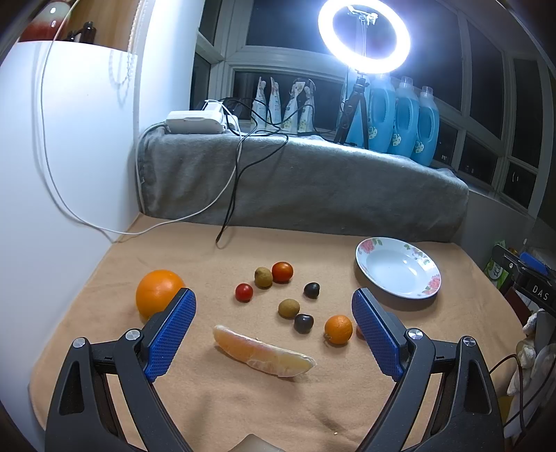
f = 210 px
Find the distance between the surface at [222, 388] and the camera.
About 6.7 in.
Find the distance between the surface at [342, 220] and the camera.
About 17.8 in.
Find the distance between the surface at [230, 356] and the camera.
About 8.1 in.
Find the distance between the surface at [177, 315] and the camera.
About 3.5 in.
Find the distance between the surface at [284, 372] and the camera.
About 7.1 in.
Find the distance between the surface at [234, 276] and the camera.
About 12.8 in.
